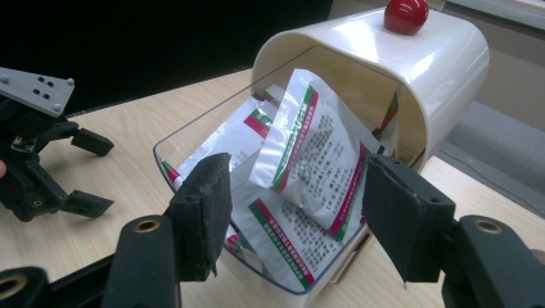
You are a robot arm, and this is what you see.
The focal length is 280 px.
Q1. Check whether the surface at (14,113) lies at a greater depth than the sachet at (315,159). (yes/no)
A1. yes

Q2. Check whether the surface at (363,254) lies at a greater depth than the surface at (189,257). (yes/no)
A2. yes

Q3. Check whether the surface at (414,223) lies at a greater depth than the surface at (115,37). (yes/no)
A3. no

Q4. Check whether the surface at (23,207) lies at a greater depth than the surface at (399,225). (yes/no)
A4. yes

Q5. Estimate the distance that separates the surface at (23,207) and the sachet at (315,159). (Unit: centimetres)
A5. 25.0 cm

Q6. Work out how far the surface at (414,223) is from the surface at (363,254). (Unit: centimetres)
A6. 24.9 cm

